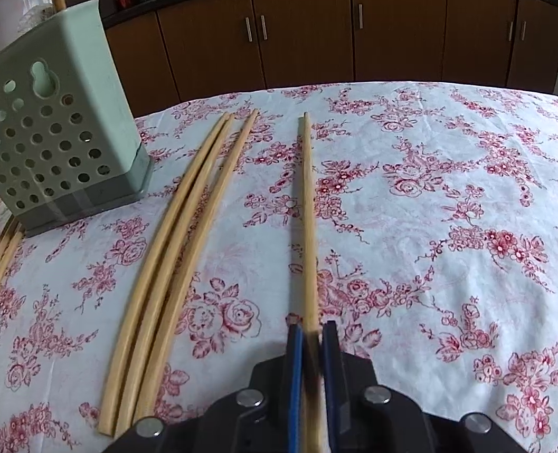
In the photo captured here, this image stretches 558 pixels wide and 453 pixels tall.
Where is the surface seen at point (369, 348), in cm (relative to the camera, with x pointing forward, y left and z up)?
(11.7, -3.5, -4.8)

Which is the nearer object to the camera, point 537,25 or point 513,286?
point 513,286

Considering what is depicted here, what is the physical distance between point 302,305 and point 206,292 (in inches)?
1.81

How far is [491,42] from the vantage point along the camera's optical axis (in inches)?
41.24

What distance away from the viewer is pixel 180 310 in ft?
0.467

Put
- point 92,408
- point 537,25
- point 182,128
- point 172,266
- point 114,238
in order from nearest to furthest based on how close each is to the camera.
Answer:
point 92,408
point 172,266
point 114,238
point 182,128
point 537,25

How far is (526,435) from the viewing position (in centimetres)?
7.5

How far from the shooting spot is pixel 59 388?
0.119 meters

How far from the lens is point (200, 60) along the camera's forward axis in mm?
1162

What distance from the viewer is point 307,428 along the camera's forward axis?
3.84 inches

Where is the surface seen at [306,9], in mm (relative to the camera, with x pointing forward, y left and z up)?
(1031, -82, 831)

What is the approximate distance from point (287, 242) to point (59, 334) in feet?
0.448

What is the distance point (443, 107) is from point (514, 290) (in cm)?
19.9

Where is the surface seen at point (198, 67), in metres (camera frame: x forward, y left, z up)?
(1.181, 0.337, 0.646)

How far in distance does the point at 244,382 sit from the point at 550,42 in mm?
1853

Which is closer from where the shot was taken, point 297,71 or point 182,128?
point 182,128

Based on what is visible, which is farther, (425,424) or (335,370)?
(335,370)

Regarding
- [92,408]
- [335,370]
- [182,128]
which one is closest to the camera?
[335,370]

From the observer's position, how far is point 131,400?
0.361ft

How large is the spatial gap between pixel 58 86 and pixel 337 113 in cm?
21.1

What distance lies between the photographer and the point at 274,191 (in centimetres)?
19.4

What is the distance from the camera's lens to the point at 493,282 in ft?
0.414
